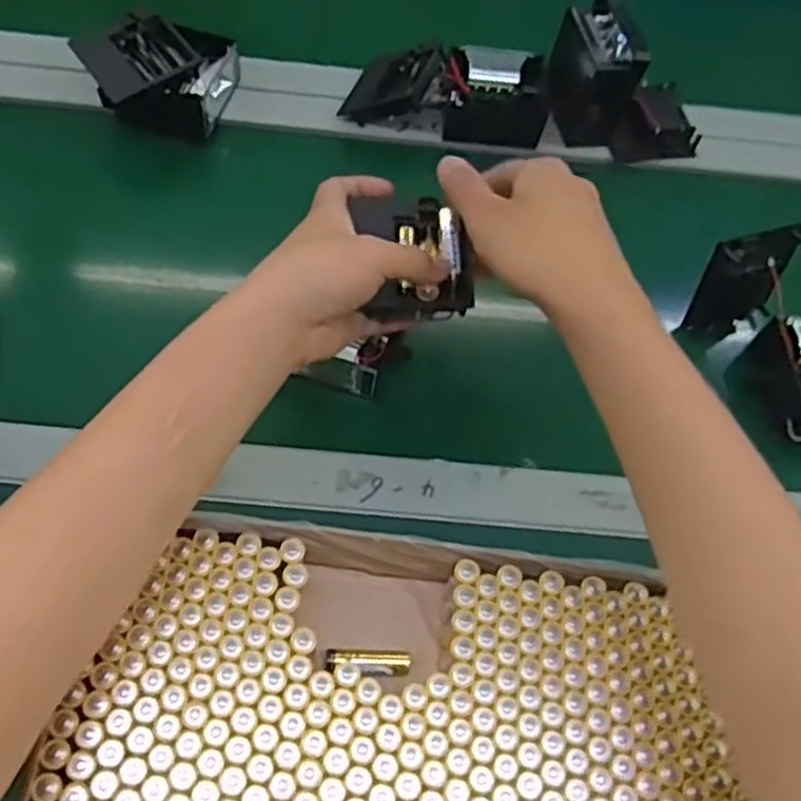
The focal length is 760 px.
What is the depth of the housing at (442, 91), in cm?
66.5
